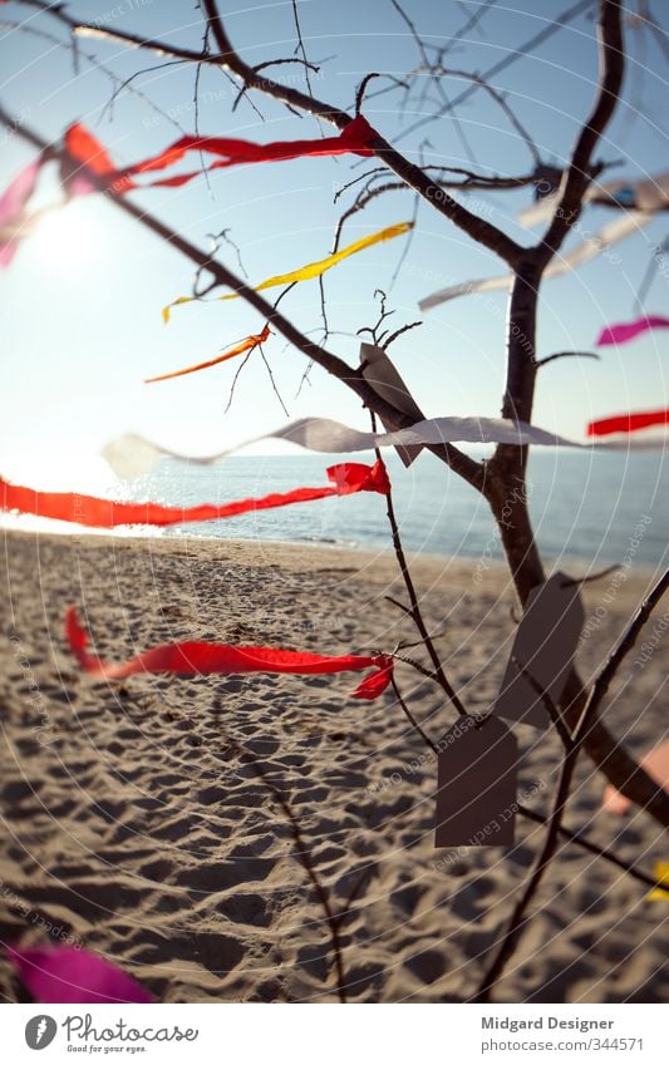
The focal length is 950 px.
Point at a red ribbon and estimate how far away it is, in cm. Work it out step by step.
Location: (229, 660)
Endpoints: (70, 647), (392, 672)
Apparent size = sqrt((392 - 70)**2 + (672 - 647)**2) = 323 px
True size ~ 23.6 cm
Distance = focal length * true size / apparent size = 950 * 23.6 / 323 = 69.4 cm
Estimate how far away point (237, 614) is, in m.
0.701
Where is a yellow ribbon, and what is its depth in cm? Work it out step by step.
Location: (309, 267)
Endpoints: (163, 317), (412, 227)
Apparent size = sqrt((412 - 163)**2 + (317 - 227)**2) = 265 px
True size ~ 17.4 cm
Distance = focal length * true size / apparent size = 950 * 17.4 / 265 = 62.4 cm
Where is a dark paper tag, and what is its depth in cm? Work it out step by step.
Location: (542, 651)
Endpoints: (519, 721), (566, 577)
Apparent size = sqrt((566 - 519)**2 + (721 - 577)**2) = 151 px
True size ~ 10.1 cm
Distance = focal length * true size / apparent size = 950 * 10.1 / 151 = 63.5 cm
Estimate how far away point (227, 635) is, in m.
0.715
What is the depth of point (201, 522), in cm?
68.2
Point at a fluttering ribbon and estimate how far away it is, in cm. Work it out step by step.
Location: (358, 440)
Endpoints: (102, 452), (663, 440)
Apparent size = sqrt((663 - 102)**2 + (452 - 440)**2) = 561 px
True size ~ 36.3 cm
Distance = focal length * true size / apparent size = 950 * 36.3 / 561 = 61.5 cm
